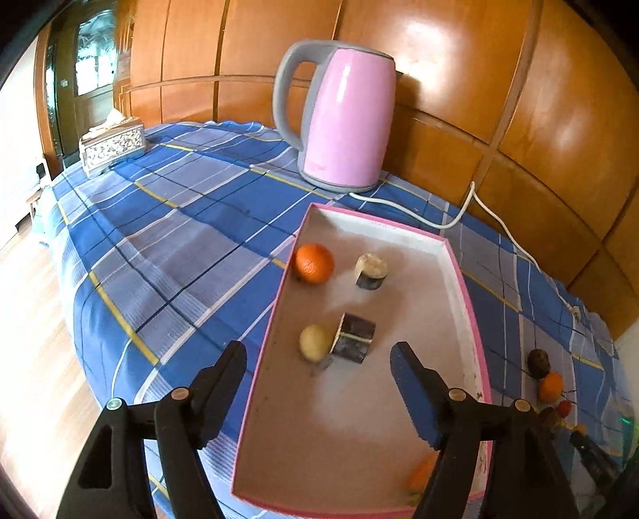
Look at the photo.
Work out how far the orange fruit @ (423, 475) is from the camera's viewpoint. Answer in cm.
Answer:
It's 11.7 cm away.
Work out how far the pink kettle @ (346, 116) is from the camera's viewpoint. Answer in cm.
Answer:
It's 29.2 cm away.
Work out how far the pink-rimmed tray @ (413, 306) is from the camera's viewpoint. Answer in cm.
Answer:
It's 24.3 cm away.
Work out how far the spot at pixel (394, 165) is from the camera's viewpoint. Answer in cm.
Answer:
It's 48.3 cm away.
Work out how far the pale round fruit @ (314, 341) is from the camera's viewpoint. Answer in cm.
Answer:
It's 17.6 cm away.
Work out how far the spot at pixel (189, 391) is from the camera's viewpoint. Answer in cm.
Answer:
It's 7.0 cm away.
